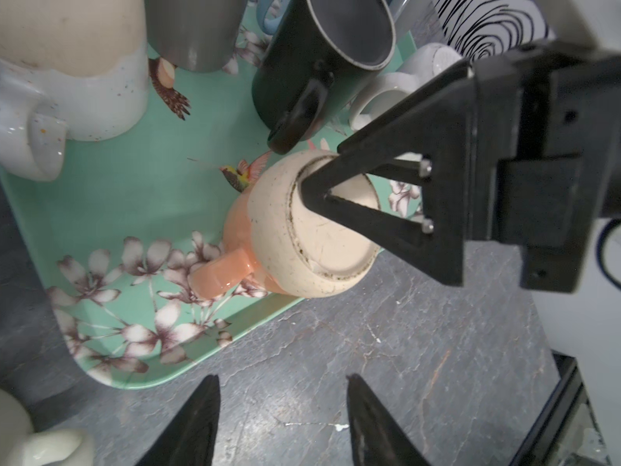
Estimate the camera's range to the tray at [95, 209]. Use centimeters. I'd estimate 16.3 centimeters.
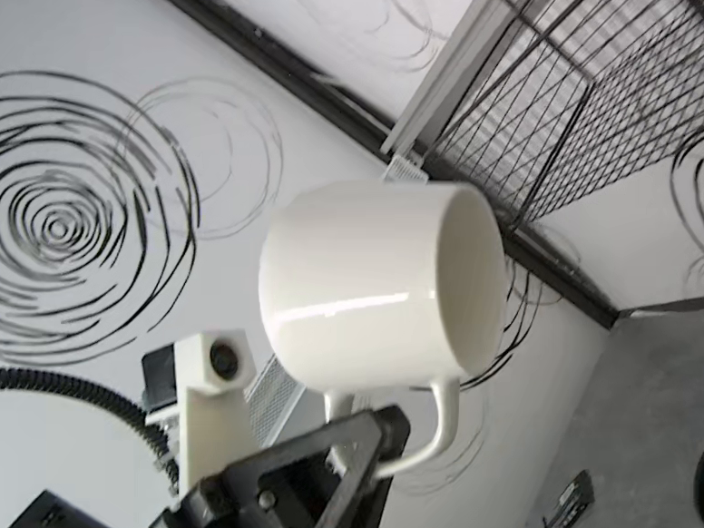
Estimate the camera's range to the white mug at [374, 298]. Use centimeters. I'd estimate 25.5 centimeters.
